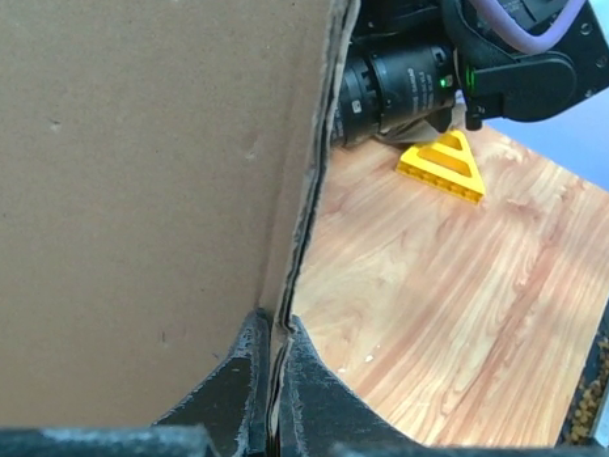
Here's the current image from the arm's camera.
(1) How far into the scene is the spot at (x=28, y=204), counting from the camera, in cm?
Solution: 14.9 cm.
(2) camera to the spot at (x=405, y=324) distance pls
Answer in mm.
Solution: 445 mm.
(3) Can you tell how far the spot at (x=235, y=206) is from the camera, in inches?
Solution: 5.1 in.
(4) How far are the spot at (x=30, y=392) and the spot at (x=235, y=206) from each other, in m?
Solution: 0.126 m.
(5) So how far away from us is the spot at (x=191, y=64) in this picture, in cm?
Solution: 11.7 cm.
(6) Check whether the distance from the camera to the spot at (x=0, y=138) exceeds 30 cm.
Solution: No.
